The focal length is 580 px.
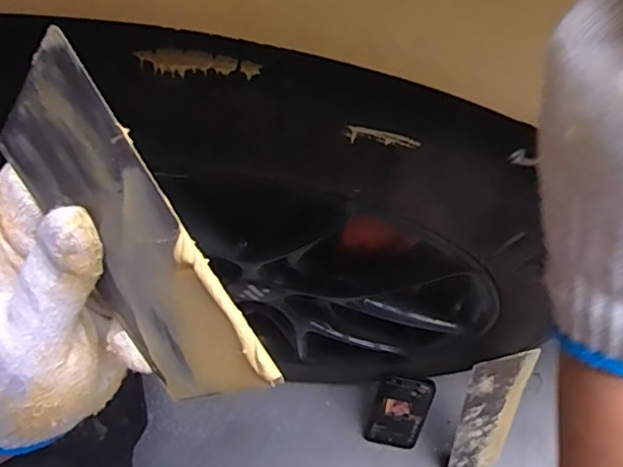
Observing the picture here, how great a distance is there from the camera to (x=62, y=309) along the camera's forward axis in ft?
0.77

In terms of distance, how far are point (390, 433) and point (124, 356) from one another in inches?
28.22

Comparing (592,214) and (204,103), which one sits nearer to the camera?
(592,214)

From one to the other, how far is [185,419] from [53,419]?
0.70 m

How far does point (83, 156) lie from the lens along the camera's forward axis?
20.9cm

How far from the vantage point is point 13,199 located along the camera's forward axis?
240 millimetres

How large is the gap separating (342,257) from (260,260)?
0.287ft

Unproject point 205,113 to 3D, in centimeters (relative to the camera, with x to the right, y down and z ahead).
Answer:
(-6.7, -7.6, 36.6)

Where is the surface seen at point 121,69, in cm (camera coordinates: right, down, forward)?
(-11.7, -10.1, 35.9)

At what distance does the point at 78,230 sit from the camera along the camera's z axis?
21.4 centimetres

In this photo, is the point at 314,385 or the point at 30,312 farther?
the point at 314,385

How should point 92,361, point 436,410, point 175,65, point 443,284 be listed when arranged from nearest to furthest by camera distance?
point 92,361, point 175,65, point 443,284, point 436,410

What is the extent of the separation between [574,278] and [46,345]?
0.20 m

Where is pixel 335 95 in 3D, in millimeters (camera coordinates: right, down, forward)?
(15, -84, 350)

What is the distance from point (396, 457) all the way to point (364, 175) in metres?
0.65

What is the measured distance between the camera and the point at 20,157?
0.769 ft

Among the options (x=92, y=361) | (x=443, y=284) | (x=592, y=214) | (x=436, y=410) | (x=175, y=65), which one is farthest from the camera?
(x=436, y=410)

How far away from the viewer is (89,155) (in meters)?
0.21

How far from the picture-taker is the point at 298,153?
1.231ft

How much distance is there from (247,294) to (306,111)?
351 mm

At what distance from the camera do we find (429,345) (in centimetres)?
73.4

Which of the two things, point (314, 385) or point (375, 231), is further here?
point (314, 385)

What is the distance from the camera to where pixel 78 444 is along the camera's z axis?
0.68 m
